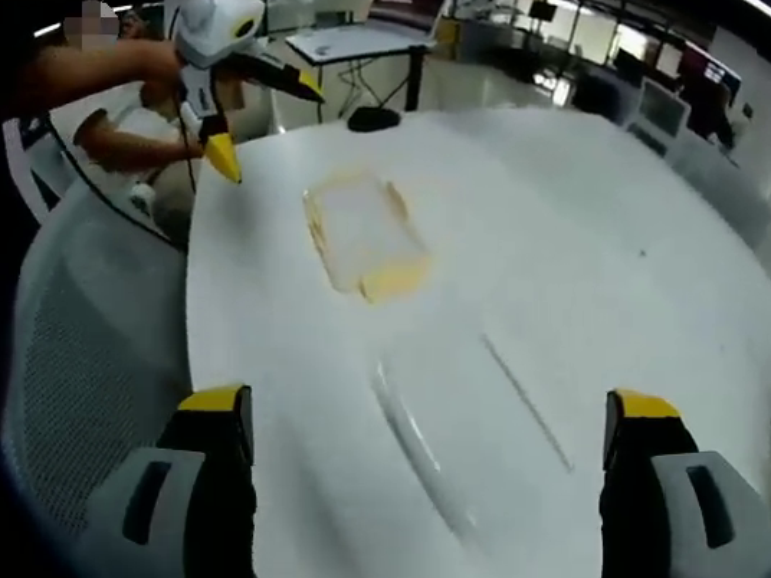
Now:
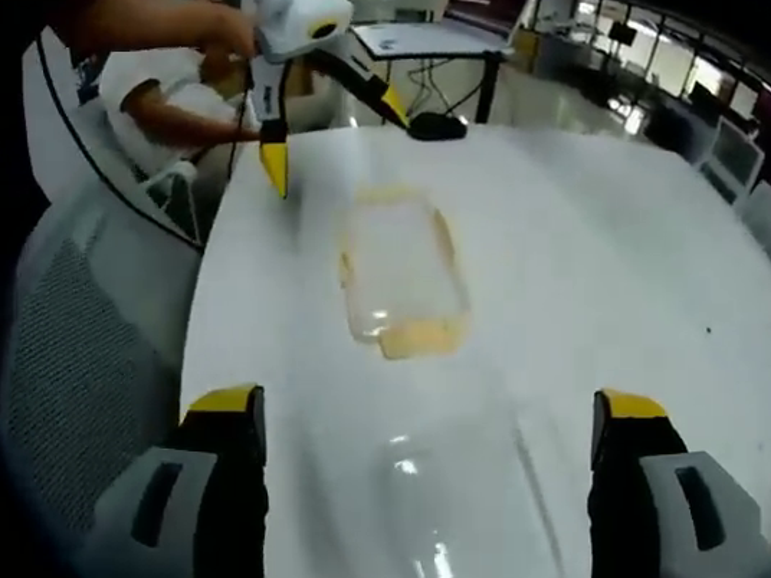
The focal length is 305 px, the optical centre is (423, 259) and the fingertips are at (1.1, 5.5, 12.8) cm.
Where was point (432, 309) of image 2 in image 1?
[396, 257]
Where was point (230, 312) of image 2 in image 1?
[223, 292]
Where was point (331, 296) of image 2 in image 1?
[309, 260]
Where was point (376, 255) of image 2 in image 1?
[340, 223]
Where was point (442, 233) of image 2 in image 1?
[395, 200]
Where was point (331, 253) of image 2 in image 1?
[301, 228]
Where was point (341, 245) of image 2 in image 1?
[308, 220]
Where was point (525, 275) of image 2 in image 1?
[471, 224]
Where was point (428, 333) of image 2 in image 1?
[396, 274]
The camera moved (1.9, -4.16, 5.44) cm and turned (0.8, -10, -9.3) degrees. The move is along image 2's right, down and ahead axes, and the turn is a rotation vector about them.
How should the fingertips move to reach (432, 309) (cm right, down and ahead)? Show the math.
Same point in image 1: (396, 257)
Lens distortion: small
Corrected for the turn = (396, 257) rotated by (-0.8, 10, 9.3) degrees = (449, 261)
Parallax in y = 261 − 309 = -48 px
Pixels from centre = 261 − 259 = 2 px
Depth = (focal length × move down − pixels from centre × move ahead) ÷ parallax = (305 × (-4.16) − 2 × 5.44) ÷ (-48) = (-1268.8 − 10.88) ÷ (-48) = -1279.68 ÷ (-48) = 26.7 cm
Right of the camera = (x − centre x) × depth ÷ focal length = (432 − 423) × 26.7 ÷ 305 = 0.8 cm
Down from the camera = (y − centre y) × depth ÷ focal length = (309 − 259) × 26.7 ÷ 305 = 4.4 cm
From the fingertips = (right, down, depth) − fingertips = (0.8, 4.4, 26.7) − (1.1, 5.5, 12.8) = (-0.3, -1.1, 13.9) cm
If I closed now, would that point be between the fingertips? no
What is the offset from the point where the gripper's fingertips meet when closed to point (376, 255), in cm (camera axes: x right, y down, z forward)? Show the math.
Same point in image 1: (340, 223)
Lens distortion: small
Corrected for the turn = (340, 223) rotated by (-0.8, 10, 9.3) degrees = (401, 220)
Parallax in y = 220 − 255 = -35 px
Pixels from centre = 220 − 259 = -39 px
Depth = (focal length × move down − pixels from centre × move ahead) ÷ parallax = (305 × (-4.16) − (-39) × 5.44) ÷ (-35) = (-1268.8 − (-212.16)) ÷ (-35) = -1056.64 ÷ (-35) = 30.2 cm
Right of the camera = (x − centre x) × depth ÷ focal length = (376 − 423) × 30.2 ÷ 305 = -4.7 cm
Down from the camera = (y − centre y) × depth ÷ focal length = (255 − 259) × 30.2 ÷ 305 = -0.4 cm
From the fingertips = (right, down, depth) − fingertips = (-4.7, -0.4, 30.2) − (1.1, 5.5, 12.8) = (-5.8, -5.9, 17.4) cm
If I closed now, would that point be between the fingertips? no
